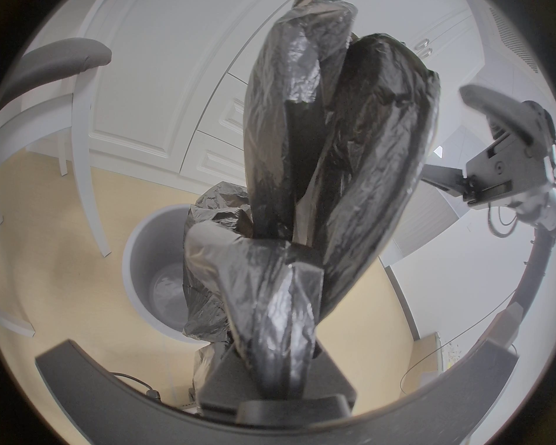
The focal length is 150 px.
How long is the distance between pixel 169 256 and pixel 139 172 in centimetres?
35.9

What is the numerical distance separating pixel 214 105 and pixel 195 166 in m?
0.218

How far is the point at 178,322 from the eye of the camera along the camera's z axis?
287 mm

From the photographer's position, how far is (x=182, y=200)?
0.519 m

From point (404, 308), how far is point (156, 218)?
2465 mm

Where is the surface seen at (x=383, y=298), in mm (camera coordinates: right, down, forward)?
(1038, 747, 1208)

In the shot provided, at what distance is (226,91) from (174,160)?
0.909ft

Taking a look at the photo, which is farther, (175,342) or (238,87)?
(238,87)

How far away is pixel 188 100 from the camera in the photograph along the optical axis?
0.299 metres

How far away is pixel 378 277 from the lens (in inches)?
56.85

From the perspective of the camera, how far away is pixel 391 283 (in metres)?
1.641

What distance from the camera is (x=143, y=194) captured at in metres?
0.414

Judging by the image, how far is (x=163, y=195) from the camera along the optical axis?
0.474 m

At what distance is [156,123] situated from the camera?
0.310m

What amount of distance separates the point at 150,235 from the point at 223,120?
370 millimetres

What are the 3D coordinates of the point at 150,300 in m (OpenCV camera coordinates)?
(-0.307, 0.187, 0.271)

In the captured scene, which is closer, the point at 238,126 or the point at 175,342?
the point at 175,342

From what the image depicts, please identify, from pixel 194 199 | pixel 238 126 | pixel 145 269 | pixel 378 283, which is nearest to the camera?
pixel 145 269

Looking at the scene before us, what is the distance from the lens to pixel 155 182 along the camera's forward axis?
0.467m

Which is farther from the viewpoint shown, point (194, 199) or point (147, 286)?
point (194, 199)

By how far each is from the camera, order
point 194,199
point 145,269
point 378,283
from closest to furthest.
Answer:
point 145,269, point 194,199, point 378,283

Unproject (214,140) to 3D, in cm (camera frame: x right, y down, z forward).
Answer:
(-20.0, -26.0, 42.2)

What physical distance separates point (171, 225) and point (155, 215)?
5.1 centimetres
